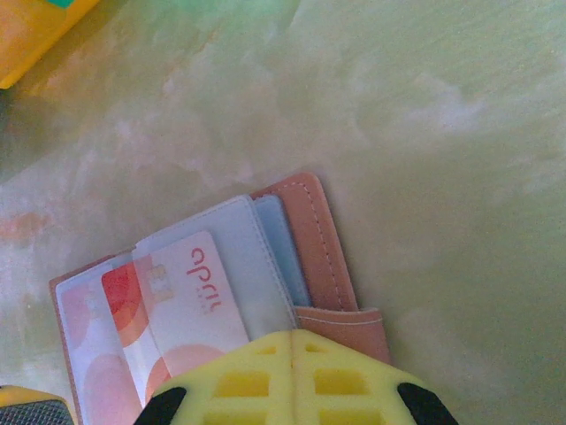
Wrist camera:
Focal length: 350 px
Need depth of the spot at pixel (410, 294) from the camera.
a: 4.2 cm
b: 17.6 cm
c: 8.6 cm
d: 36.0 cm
c
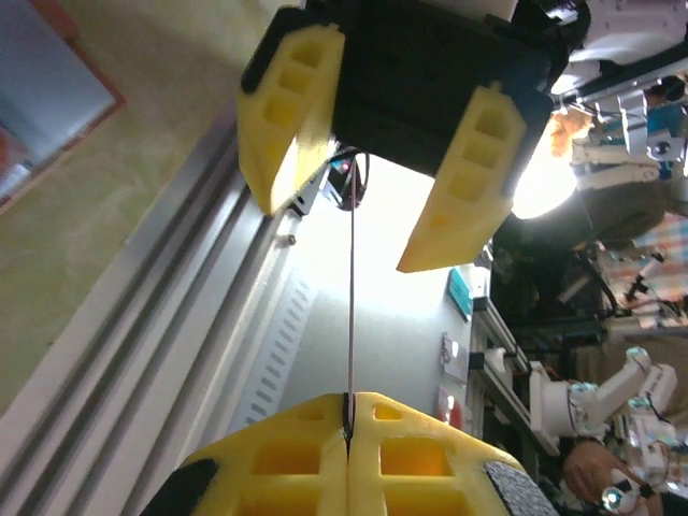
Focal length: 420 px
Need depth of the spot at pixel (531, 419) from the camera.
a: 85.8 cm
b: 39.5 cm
a
